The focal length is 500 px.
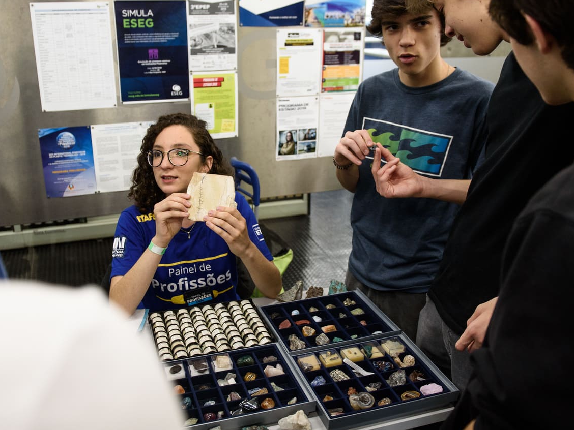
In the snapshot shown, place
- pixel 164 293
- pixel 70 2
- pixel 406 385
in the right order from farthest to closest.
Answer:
pixel 70 2
pixel 164 293
pixel 406 385

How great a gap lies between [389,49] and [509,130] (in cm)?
79

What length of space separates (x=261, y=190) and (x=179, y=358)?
6.76ft

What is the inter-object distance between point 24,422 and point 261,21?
10.4 feet

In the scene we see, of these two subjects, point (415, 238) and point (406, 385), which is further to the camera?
point (415, 238)

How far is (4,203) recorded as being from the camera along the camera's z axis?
2.99 m

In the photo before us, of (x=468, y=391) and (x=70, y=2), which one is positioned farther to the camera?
(x=70, y=2)

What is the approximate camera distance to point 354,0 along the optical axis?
3.34 m

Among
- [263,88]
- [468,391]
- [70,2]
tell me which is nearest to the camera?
[468,391]

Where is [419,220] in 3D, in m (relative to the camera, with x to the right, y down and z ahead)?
(0.54, 0.02, 2.05)

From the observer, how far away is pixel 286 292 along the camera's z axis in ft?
6.88

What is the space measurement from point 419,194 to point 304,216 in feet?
10.1

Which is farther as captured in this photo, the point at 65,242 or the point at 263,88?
the point at 65,242

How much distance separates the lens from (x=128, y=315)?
1.82 m

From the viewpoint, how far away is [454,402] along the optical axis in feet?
4.91

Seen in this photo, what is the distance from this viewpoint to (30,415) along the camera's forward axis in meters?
0.32

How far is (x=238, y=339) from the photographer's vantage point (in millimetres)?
1671

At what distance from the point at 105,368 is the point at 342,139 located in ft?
5.89

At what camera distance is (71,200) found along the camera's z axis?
3110mm

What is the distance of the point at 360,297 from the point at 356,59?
2092 millimetres

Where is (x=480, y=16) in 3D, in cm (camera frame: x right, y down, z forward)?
(56, -58, 146)

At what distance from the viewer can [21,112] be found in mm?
2849

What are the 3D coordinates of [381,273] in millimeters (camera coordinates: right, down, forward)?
(388, 241, 2090)
